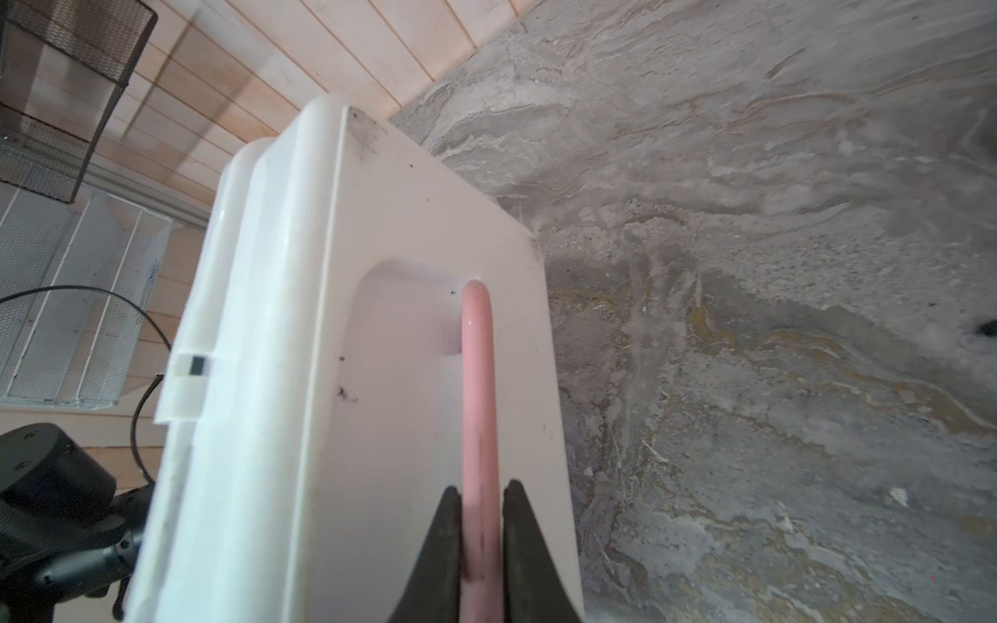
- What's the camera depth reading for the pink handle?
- 7.4 centimeters
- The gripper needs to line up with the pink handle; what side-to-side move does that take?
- 0.3 centimeters to the right
